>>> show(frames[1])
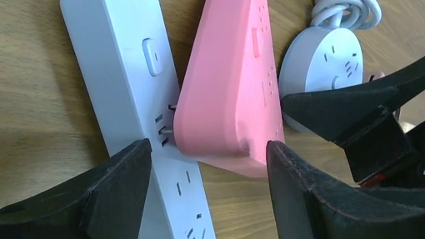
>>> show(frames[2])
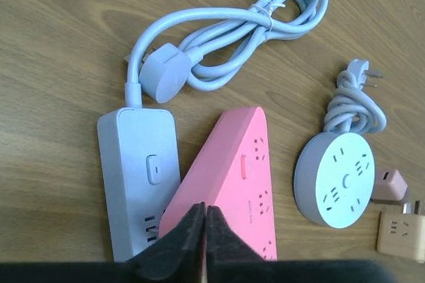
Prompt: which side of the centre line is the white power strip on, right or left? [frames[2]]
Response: left

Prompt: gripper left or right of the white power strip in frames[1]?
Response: right

